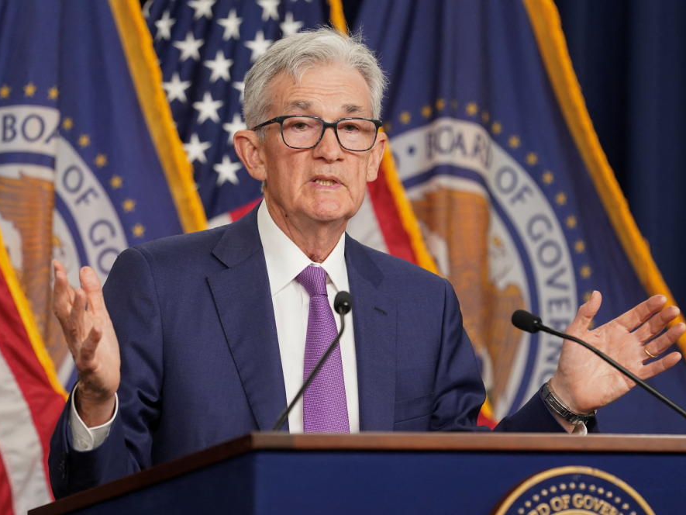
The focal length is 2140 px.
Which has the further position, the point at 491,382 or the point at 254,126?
the point at 491,382

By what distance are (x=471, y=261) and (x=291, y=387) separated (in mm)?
3507

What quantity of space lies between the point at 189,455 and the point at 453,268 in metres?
5.13

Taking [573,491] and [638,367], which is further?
[638,367]

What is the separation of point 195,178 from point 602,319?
162 centimetres

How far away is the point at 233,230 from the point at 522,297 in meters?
3.21

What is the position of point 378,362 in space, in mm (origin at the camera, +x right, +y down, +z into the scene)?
(79, 233, 4758)

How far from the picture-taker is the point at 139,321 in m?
4.55

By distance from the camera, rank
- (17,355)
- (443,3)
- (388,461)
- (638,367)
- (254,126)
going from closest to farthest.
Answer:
(388,461)
(638,367)
(254,126)
(17,355)
(443,3)

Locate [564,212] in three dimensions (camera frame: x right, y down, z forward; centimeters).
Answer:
(85, -17, 821)

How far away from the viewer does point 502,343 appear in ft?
26.2

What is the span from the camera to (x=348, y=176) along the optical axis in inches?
193

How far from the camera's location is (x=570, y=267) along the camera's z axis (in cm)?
818

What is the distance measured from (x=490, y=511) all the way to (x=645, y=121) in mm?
5799

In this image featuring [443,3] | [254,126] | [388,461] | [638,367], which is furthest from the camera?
[443,3]

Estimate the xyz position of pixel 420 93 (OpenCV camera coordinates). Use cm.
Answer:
(30, -63, 826)

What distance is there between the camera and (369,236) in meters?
7.94

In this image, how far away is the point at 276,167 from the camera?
16.4 feet

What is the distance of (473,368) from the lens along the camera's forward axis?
5.12 metres

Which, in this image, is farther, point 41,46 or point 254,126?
point 41,46

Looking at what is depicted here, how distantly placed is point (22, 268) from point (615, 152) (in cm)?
283

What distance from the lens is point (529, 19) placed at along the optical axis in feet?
27.3

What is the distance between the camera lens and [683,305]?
8.49 m
